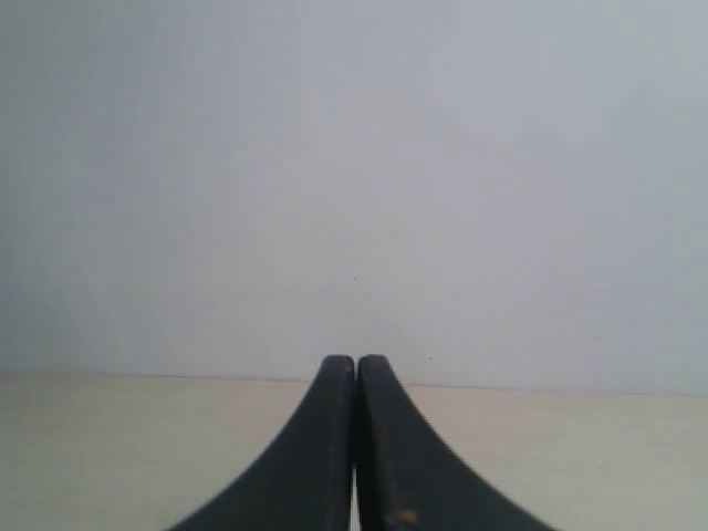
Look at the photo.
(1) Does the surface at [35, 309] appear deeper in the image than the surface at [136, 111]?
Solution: Yes.
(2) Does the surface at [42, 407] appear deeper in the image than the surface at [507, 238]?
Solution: Yes.
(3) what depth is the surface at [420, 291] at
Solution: Approx. 68.0 centimeters.
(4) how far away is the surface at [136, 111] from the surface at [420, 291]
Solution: Approx. 42.1 centimeters.
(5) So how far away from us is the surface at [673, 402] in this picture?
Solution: Approx. 64.1 centimeters.
